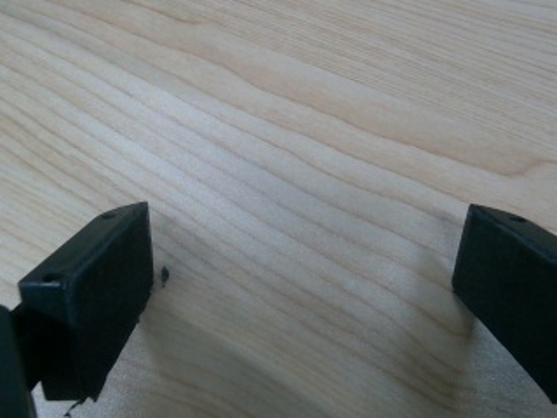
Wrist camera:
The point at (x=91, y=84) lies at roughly 13.4 cm from the camera.
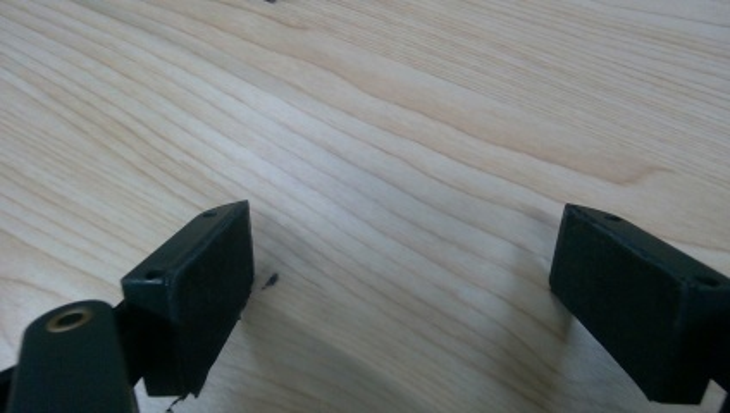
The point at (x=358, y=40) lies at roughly 14.6 cm from the camera.
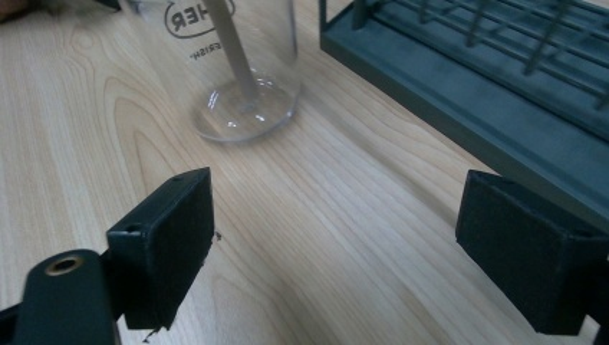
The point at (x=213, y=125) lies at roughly 17.5 cm from the camera.
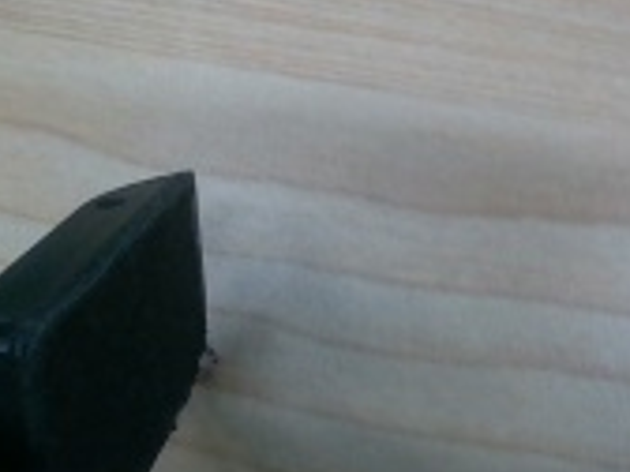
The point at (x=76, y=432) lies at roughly 7.2 cm from the camera.
